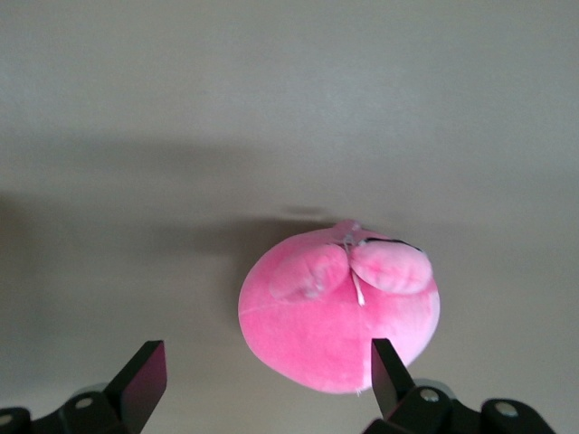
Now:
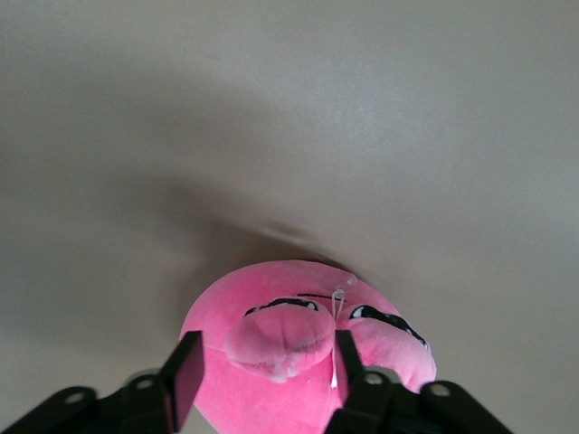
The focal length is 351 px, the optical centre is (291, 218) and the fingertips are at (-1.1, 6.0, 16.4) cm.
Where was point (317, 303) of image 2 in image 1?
[331, 242]
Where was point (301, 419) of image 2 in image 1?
[344, 335]
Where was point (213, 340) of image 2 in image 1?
[264, 300]
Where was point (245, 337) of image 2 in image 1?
[282, 277]
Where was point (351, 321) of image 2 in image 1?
[358, 246]
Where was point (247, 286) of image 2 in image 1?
[278, 256]
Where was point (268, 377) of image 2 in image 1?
[305, 298]
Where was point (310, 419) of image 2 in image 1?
[351, 333]
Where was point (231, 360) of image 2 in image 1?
[277, 299]
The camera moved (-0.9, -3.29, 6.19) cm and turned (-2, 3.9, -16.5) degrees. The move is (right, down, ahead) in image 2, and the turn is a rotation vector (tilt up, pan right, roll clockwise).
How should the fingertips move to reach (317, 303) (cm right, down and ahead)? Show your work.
In image 1: (331, 242)
Lens distortion: small
With the camera's turn undone = (331, 242) rotated by (2, -3.9, 16.5) degrees = (301, 237)
Disparity in y = 237 - 303 = -66 px
Pixels from centre = 237 - 218 = 19 px
Depth = (focal length * move down - pixels from centre * move ahead) / disparity = (351 * (-3.29) - 19 * 6.19) / (-66) = (-1154.79 - 117.61) / (-66) = -1272.4 / (-66) = 19.3 cm
Right of the camera = (x - centre x) * depth / focal length = (317 - 291) * 19.3 / 351 = 1.4 cm
Down from the camera = (y - centre y) * depth / focal length = (303 - 218) * 19.3 / 351 = 4.7 cm
From the fingertips = (right, down, depth) - fingertips = (1.4, 4.7, 19.3) - (-1.1, 6.0, 16.4) = (2.5, -1.3, 2.9) cm
Would closing now pinch that exact spot? no
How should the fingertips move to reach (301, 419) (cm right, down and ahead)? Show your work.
In image 1: (344, 335)
Lens distortion: small
With the camera's turn undone = (344, 335) rotated by (2, -3.9, 16.5) degrees = (287, 328)
Disparity in y = 328 - 419 = -91 px
Pixels from centre = 328 - 218 = 110 px
Depth = (focal length * move down - pixels from centre * move ahead) / disparity = (351 * (-3.29) - 110 * 6.19) / (-91) = (-1154.79 - 680.9) / (-91) = -1835.69 / (-91) = 20.2 cm
Right of the camera = (x - centre x) * depth / focal length = (301 - 291) * 20.2 / 351 = 0.6 cm
Down from the camera = (y - centre y) * depth / focal length = (419 - 218) * 20.2 / 351 = 11.6 cm
From the fingertips = (right, down, depth) - fingertips = (0.6, 11.6, 20.2) - (-1.1, 6.0, 16.4) = (1.7, 5.6, 3.8) cm
Would closing now pinch that exact spot? no
